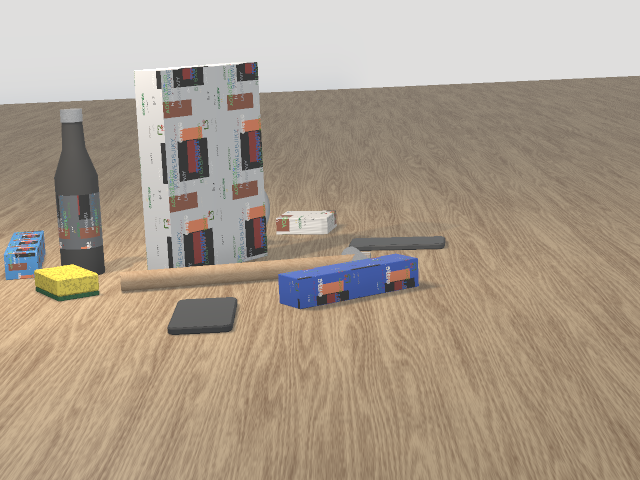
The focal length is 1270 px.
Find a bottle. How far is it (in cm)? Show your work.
Position in the image: (78, 199)
Edges: (55, 194), (98, 190)
Size in the image = √((98 - 55)² + (194 - 190)²) = 43 px
True size ≈ 5.8 cm
Depth = focal length × true size / size in the image = 1270 × 5.8 / 43 = 171.3 cm
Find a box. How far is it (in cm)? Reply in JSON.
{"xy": [24, 255], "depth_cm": 176.3}
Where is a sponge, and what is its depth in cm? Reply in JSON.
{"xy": [66, 282], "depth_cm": 161.0}
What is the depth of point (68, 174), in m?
1.736
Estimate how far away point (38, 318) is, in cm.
151.9
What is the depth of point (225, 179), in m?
1.775
